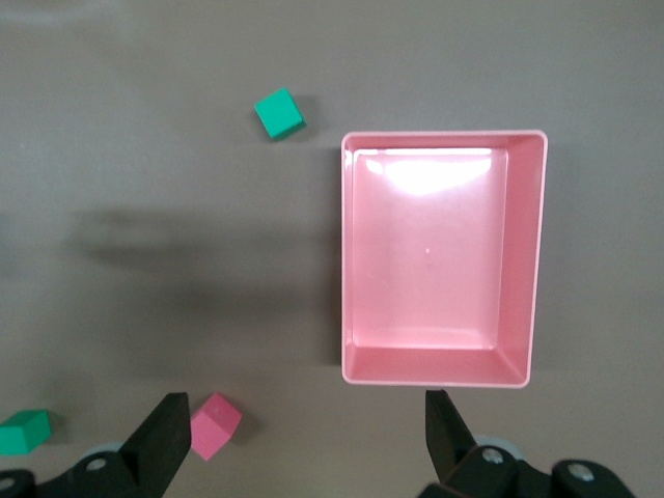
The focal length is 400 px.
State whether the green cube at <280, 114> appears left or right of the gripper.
left
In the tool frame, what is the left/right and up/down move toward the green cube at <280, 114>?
left: 0.057 m, then up: 0.196 m
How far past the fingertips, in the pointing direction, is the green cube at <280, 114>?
approx. 0.394 m
